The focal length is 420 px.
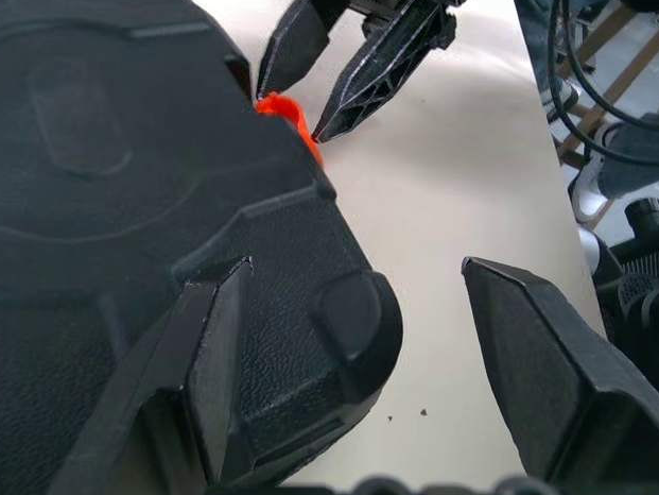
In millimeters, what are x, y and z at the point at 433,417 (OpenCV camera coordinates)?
(40, 65, 159)

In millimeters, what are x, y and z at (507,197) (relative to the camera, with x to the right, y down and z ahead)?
(103, -29, 243)

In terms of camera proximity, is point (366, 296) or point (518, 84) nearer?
point (366, 296)

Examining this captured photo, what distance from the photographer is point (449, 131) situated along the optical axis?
0.870 feet

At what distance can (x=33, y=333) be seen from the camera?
91 mm

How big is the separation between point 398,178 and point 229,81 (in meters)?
0.109

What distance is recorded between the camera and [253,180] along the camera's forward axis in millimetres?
129

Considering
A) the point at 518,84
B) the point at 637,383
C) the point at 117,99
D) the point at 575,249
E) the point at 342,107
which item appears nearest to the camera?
the point at 637,383

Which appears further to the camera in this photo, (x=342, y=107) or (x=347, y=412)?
(x=342, y=107)

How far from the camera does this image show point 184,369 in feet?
0.206

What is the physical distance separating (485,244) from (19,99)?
202mm

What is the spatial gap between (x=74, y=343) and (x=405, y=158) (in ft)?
0.629

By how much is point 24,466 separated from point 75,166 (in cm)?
7.6

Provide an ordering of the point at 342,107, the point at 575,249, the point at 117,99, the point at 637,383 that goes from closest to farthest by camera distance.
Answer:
the point at 637,383 < the point at 117,99 < the point at 342,107 < the point at 575,249

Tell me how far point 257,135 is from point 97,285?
0.068 meters

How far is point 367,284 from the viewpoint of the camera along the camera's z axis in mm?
116

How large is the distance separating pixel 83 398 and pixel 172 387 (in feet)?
0.130

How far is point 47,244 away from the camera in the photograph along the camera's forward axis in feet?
0.335

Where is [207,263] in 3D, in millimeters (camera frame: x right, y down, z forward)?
(-32, 4, 111)

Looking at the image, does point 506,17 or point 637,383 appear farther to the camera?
point 506,17

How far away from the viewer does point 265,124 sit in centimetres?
14.2

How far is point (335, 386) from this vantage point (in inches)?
4.00

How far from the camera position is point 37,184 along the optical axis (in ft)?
0.362
